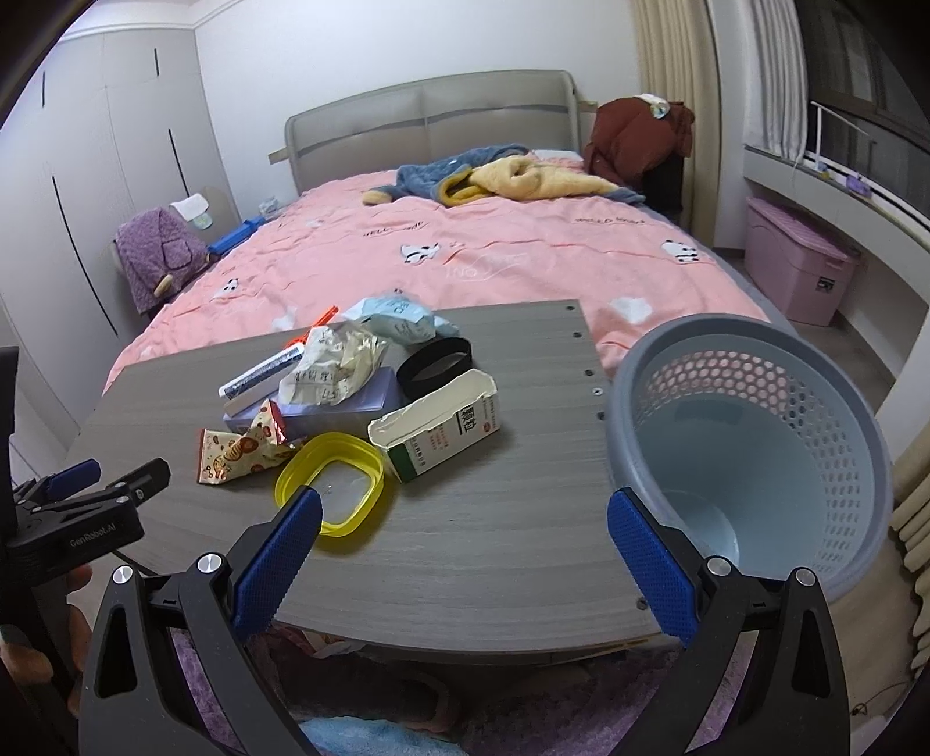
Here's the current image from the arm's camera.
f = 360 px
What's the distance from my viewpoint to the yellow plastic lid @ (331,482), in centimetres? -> ~23.0 cm
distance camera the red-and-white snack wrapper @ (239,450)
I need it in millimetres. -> ~219 mm
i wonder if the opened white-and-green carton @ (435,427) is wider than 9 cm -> nope
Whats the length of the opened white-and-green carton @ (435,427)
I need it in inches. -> ~3.1 in
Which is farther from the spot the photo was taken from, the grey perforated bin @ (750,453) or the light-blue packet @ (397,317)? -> the grey perforated bin
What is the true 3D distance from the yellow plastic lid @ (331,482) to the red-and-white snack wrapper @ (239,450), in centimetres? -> ~7.5 cm
